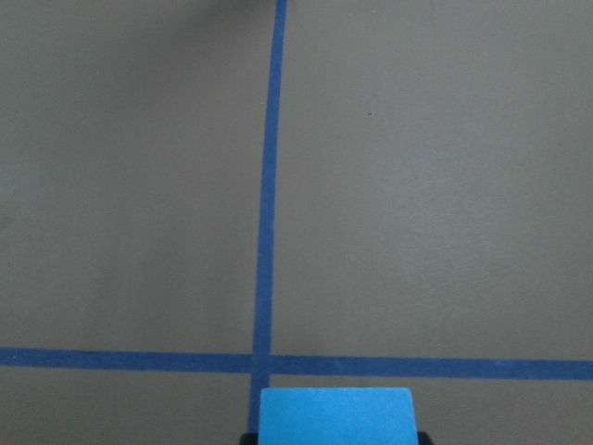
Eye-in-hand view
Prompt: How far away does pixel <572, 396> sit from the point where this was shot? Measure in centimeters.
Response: 21.3 cm

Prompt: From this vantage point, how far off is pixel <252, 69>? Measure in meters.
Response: 0.356 m

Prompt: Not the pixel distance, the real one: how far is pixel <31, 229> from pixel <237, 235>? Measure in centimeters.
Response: 13.7 cm

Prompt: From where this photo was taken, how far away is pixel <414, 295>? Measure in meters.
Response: 0.245 m

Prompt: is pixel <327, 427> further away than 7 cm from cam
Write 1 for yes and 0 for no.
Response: 1

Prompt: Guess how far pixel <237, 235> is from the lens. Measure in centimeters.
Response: 27.2 cm

